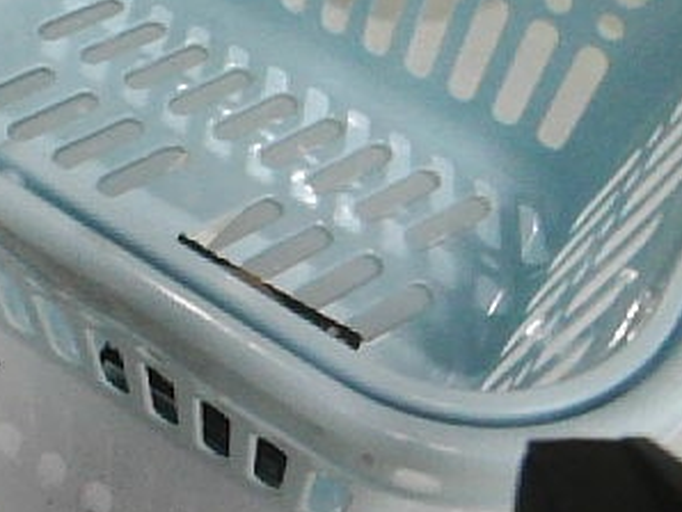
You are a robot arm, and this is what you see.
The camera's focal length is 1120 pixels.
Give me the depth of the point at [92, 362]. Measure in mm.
Around 360 millimetres
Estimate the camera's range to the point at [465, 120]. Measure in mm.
Around 447 millimetres
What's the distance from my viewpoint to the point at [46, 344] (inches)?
Around 14.7 inches
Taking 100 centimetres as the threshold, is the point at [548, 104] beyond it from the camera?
No
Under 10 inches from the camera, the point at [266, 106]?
No
